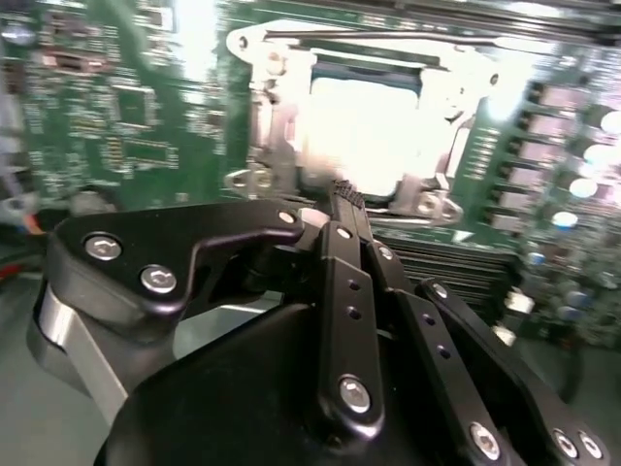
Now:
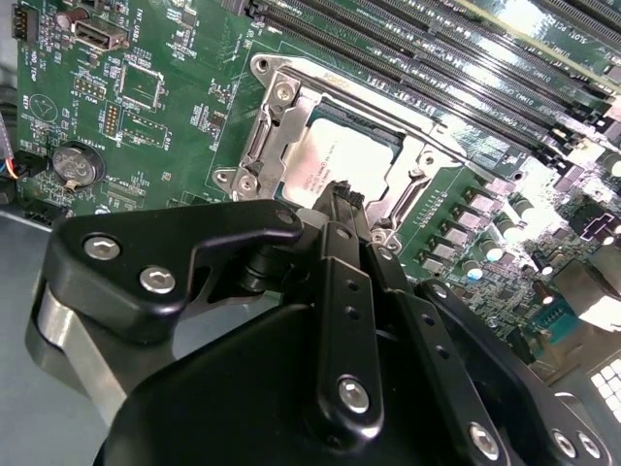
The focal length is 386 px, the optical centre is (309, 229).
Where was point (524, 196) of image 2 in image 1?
[599, 103]
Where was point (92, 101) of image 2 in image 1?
[93, 138]
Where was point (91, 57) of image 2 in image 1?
[80, 92]
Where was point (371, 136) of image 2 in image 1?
[382, 82]
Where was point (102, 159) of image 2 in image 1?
[118, 196]
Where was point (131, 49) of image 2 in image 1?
[114, 70]
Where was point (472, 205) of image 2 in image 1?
[532, 133]
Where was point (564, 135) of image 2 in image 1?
out of view
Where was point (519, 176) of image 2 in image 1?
[585, 79]
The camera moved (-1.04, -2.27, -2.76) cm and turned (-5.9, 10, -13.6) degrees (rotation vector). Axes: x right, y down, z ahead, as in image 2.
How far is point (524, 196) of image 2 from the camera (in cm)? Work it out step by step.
Same point in image 1: (599, 103)
Lens distortion: small
Without the rotation = (599, 103) rotated by (5.9, -10, 13.6) degrees = (535, 134)
Shift in y = 134 - 196 = -62 px
Pixels from centre = 134 - 229 = -95 px
Depth = (focal length · move down - pixels from centre · move ahead) / shift = (386 · (-2.27) - (-95) · (-2.76)) / (-62) = (-876.22 - 262.2) / (-62) = -1138.42 / (-62) = 18.4 cm
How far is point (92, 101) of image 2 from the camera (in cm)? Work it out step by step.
Same point in image 1: (93, 138)
Lens distortion: small
Without the rotation = (93, 138) rotated by (5.9, -10, 13.6) degrees = (22, 15)
Shift in y = 15 - 101 = -86 px
Pixels from centre = 15 - 229 = -214 px
Depth = (focal length · move down - pixels from centre · move ahead) / shift = (386 · (-2.27) - (-214) · (-2.76)) / (-86) = (-876.22 - 590.64) / (-86) = -1466.86 / (-86) = 17.1 cm
